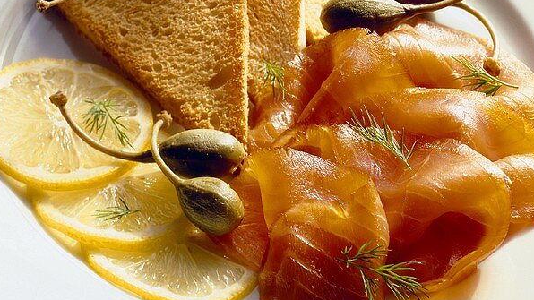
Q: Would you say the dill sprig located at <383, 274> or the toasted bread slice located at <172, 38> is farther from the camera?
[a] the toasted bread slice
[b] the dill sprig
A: [a] the toasted bread slice
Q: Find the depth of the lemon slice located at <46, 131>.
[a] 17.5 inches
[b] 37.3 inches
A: [a] 17.5 inches
